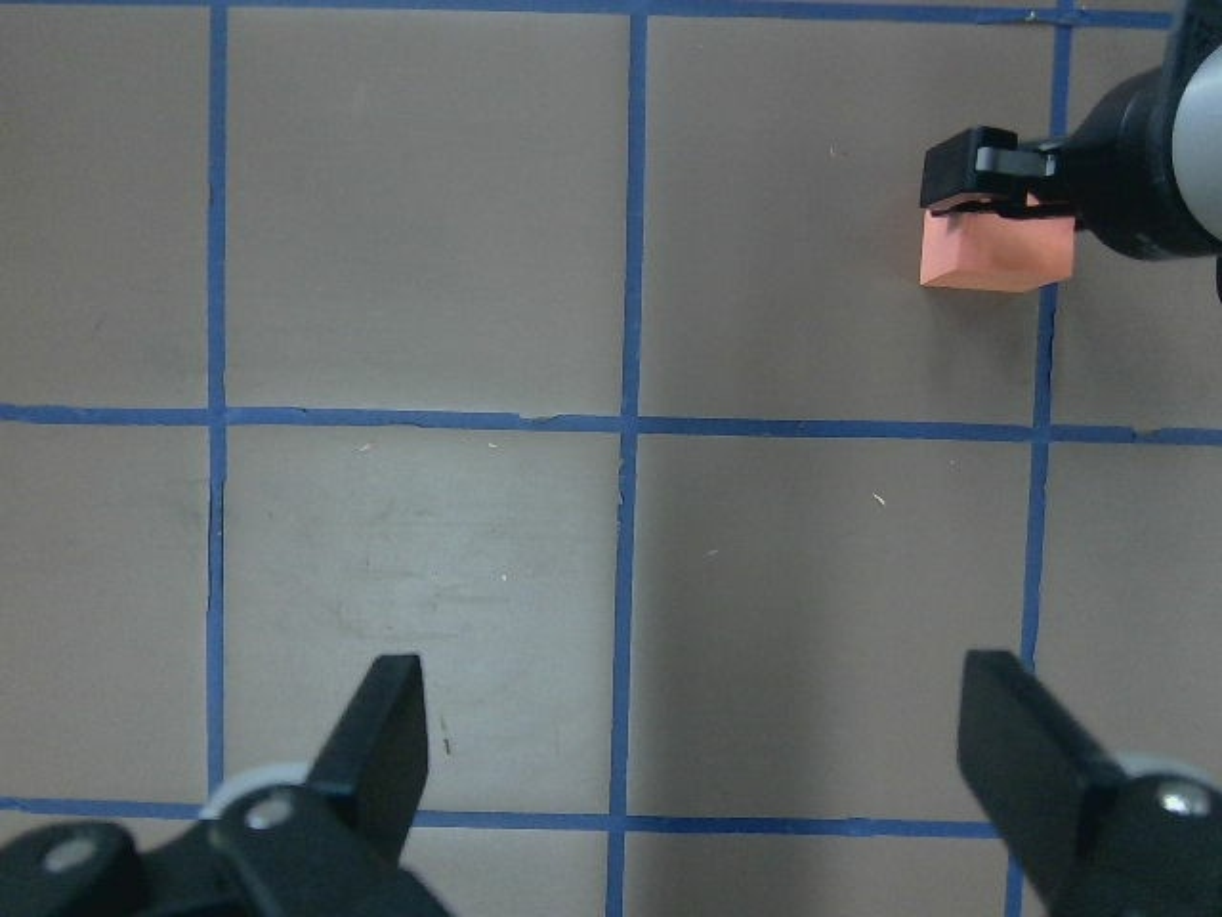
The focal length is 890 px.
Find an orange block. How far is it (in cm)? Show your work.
Location: (969, 249)
Opposite edges: (923, 249), (1072, 256)
Size in pixels = sqrt((1072 - 923)^2 + (256 - 249)^2) = 149 px
Actual size: about 7.6 cm
Distance from the camera = focal length * actual size / size in pixels = 890 * 7.6 / 149 = 45.4 cm
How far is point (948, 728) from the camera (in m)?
0.53
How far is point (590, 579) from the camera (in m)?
0.53
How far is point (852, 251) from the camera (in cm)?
51.4
